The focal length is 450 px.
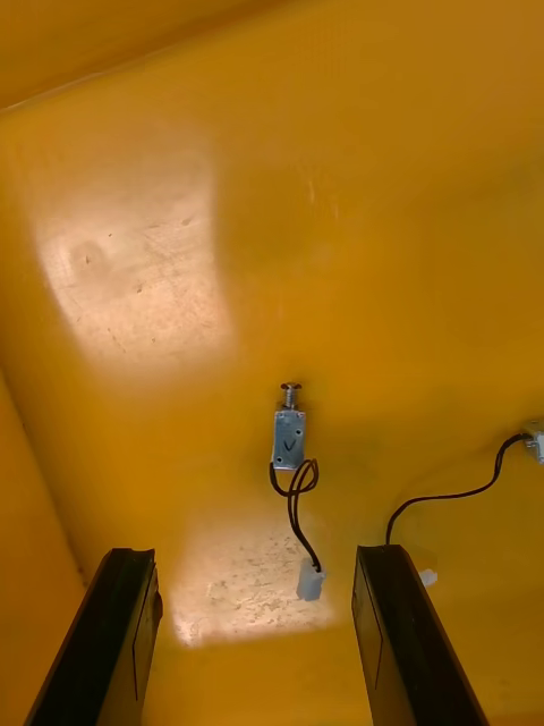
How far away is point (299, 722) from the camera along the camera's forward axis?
0.186 metres

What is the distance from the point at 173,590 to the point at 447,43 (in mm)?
213

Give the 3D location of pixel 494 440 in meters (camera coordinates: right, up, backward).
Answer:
(0.080, -0.030, -0.152)

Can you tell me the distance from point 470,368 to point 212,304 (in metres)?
0.090

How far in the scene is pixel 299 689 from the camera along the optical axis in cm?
18.2

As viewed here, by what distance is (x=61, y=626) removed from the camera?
0.165 metres

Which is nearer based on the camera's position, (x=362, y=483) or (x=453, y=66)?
(x=453, y=66)

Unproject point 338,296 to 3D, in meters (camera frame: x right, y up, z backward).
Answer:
(0.026, 0.018, -0.149)

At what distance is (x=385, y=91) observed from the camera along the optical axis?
0.135m

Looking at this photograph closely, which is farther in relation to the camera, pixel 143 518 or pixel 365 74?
pixel 143 518

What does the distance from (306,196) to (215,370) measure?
6.6cm

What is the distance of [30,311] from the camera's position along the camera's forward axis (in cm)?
16.1

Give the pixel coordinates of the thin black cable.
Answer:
[295, 513]

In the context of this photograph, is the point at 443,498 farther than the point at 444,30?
Yes

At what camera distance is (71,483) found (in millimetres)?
173

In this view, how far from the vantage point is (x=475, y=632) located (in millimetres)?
168

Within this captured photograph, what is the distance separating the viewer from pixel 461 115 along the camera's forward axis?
0.134 m
